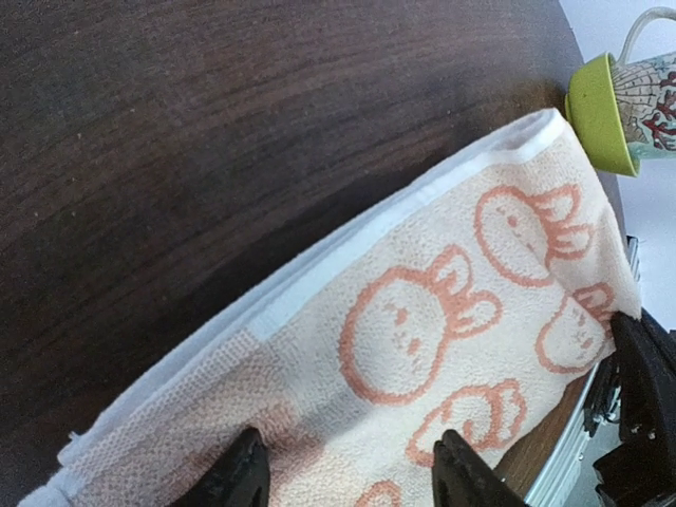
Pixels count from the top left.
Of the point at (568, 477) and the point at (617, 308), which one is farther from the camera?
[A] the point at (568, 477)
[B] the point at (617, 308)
A
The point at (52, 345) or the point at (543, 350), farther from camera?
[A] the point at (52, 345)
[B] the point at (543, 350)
B
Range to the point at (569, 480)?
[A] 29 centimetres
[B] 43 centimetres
A
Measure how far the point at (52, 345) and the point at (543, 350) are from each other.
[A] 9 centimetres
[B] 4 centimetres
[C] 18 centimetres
C
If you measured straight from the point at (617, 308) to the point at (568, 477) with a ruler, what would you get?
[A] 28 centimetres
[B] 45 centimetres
A
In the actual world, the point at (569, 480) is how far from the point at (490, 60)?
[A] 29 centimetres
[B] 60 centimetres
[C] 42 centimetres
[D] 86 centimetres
C
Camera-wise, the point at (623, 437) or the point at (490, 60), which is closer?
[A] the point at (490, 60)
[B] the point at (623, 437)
B
